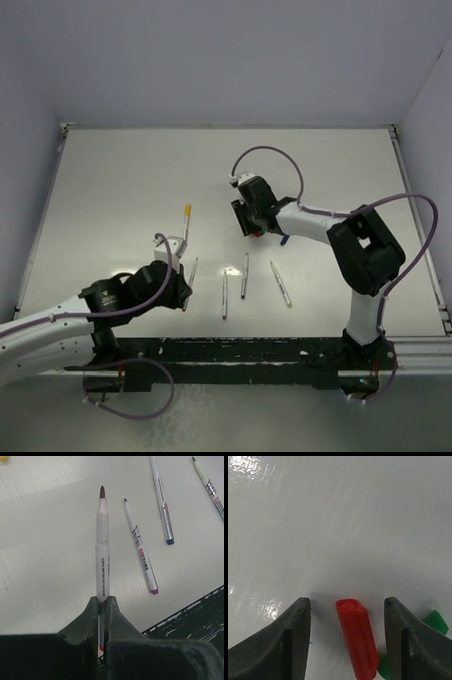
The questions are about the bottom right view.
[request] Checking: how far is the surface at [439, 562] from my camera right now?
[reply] As far as I can tell, the surface at [439, 562] is 15.1 centimeters from the camera.
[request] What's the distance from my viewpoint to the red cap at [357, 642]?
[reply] In this image, the depth of the red cap at [357, 642] is roughly 15.3 centimeters.
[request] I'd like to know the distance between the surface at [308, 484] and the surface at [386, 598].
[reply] Taking depth into account, the surface at [308, 484] and the surface at [386, 598] are 6.1 centimeters apart.
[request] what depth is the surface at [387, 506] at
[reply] The surface at [387, 506] is at a depth of 14.5 centimeters.
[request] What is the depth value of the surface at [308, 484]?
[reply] Looking through the camera, the surface at [308, 484] is about 14.2 centimeters away.
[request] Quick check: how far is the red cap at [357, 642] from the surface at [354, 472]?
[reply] Measured in 3D, the distance from the red cap at [357, 642] to the surface at [354, 472] is 7.9 centimeters.
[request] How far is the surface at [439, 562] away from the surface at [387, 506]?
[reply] The vector from the surface at [439, 562] to the surface at [387, 506] has a length of 3.7 centimeters.
